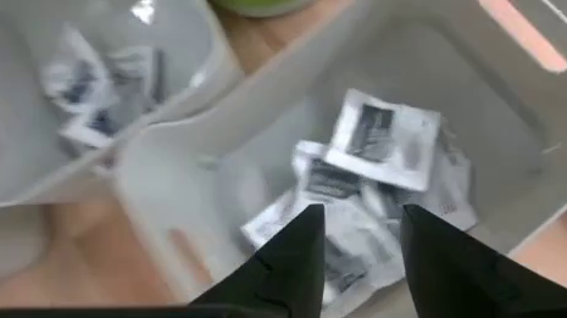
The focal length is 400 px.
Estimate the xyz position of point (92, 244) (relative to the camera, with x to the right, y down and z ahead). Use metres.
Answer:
(-0.121, 0.054, 0.267)

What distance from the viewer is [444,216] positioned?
0.21 m

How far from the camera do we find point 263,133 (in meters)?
0.25

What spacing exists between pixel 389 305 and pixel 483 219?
6.9 cm

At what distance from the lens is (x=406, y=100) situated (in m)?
0.23

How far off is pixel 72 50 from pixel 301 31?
0.15 metres

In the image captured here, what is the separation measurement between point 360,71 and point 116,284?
202 mm

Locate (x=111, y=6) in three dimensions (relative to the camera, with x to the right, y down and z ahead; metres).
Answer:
(-0.122, -0.109, 0.295)

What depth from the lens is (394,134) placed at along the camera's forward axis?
0.714ft

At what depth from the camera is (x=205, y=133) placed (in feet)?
0.70

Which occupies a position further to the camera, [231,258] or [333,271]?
[231,258]

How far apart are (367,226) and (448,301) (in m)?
0.14

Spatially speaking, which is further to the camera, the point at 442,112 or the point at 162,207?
the point at 442,112

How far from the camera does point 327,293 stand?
8.34 inches

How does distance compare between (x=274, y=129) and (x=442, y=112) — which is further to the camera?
(x=274, y=129)

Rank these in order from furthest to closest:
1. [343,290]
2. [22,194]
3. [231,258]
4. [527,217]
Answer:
[231,258] > [343,290] > [22,194] > [527,217]

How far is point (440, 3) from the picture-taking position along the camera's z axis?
0.21 m

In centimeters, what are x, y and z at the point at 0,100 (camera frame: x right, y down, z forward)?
(-16.7, -3.5, 25.2)

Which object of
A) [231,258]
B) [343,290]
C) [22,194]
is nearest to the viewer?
[22,194]

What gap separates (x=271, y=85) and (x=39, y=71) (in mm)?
182

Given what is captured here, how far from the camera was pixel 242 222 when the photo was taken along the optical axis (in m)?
0.24

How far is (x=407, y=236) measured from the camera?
0.09 m

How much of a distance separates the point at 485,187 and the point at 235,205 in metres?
0.15
